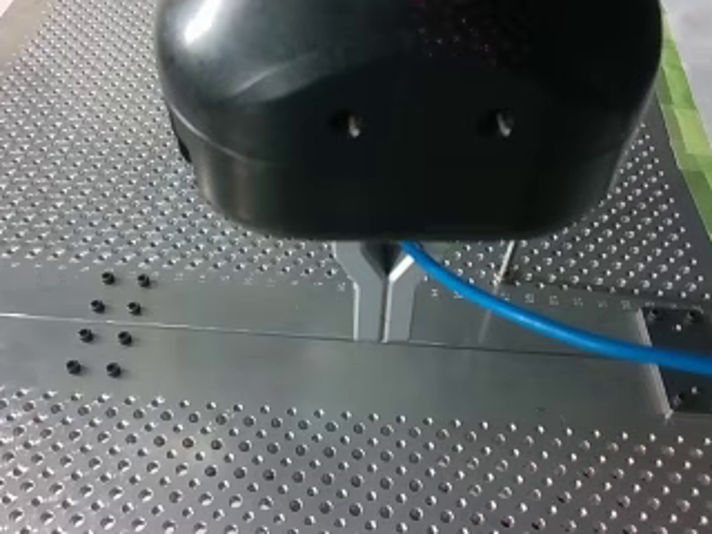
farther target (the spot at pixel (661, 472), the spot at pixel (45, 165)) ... The spot at pixel (45, 165).
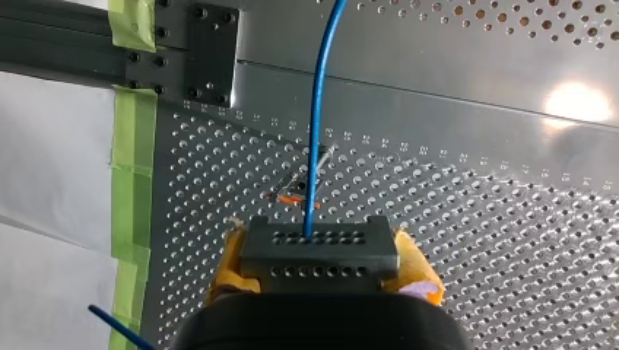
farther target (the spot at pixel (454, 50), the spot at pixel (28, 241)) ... The spot at pixel (28, 241).
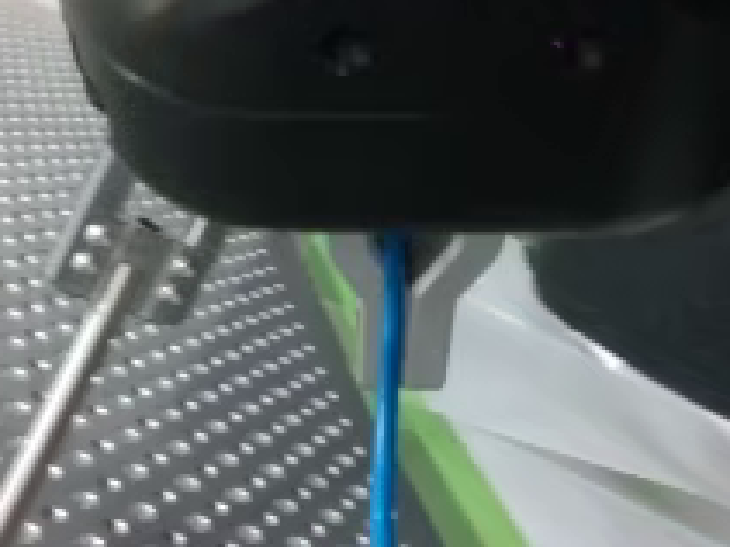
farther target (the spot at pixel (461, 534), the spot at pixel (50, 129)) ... The spot at pixel (50, 129).
